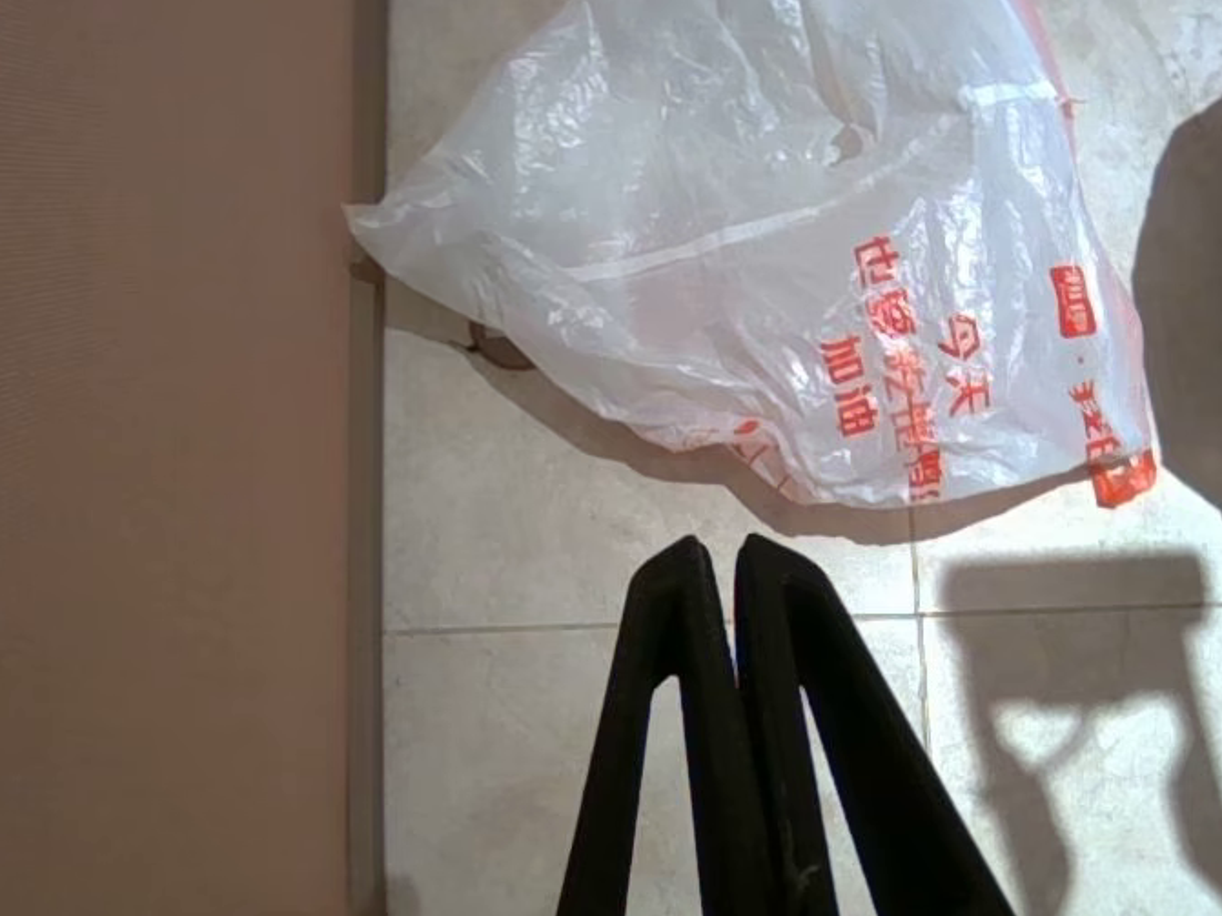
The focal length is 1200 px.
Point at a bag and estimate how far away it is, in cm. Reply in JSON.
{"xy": [742, 193], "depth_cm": 65.2}
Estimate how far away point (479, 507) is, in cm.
69.0
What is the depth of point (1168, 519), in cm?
67.3
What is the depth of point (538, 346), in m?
0.62
